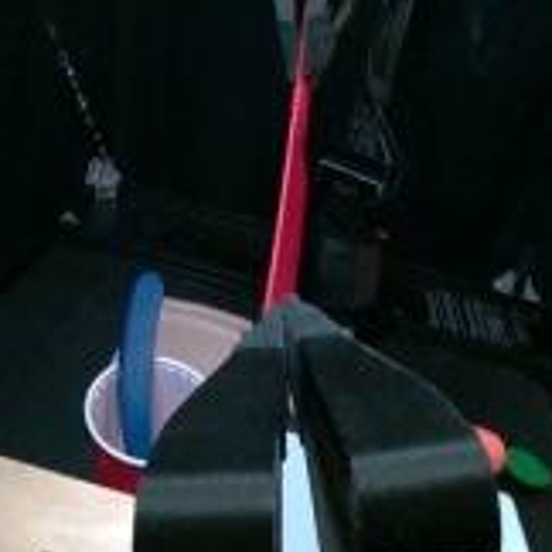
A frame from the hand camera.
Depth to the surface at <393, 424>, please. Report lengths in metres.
0.083 m.
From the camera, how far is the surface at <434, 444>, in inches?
3.0 in.
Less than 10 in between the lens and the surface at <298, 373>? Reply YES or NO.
YES.
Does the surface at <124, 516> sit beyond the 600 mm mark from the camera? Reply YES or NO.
NO.
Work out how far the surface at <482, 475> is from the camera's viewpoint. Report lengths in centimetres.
7.4 cm.
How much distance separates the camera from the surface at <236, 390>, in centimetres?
9.6 cm.
